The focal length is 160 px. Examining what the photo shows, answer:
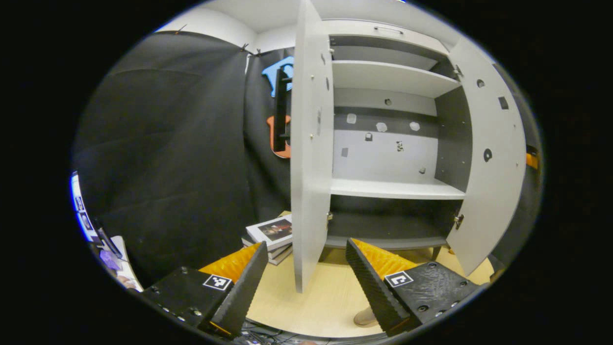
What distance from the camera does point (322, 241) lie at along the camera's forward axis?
14.39 inches

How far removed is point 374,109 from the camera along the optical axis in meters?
0.572

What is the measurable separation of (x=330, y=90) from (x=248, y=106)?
0.738m

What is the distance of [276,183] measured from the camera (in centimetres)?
96.0

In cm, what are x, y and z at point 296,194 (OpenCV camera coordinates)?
(-1.1, 2.8, 17.6)

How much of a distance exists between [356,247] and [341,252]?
500mm

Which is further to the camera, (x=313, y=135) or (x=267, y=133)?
(x=267, y=133)

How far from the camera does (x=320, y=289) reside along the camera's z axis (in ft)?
1.123

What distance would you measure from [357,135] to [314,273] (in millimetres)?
618

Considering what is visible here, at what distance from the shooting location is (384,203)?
0.592 m

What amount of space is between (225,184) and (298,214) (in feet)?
2.566

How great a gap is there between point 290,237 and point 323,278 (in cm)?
21.4

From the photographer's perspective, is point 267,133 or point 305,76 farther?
point 267,133

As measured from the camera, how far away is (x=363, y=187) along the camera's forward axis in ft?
1.415

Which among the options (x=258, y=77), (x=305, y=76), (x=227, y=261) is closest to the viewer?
(x=227, y=261)

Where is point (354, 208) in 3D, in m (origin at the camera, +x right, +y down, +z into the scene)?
(0.205, 0.175, 0.627)

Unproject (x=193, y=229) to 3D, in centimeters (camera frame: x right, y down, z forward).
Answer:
(-63.0, 35.7, 65.5)

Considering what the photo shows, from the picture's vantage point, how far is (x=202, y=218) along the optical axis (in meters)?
0.701

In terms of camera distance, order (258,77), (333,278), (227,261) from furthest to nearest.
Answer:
(258,77) → (333,278) → (227,261)

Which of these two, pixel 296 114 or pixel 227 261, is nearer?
pixel 227 261

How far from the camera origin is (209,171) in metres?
0.724

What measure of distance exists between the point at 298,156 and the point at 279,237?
467 millimetres

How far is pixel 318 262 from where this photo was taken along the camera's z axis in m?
0.476
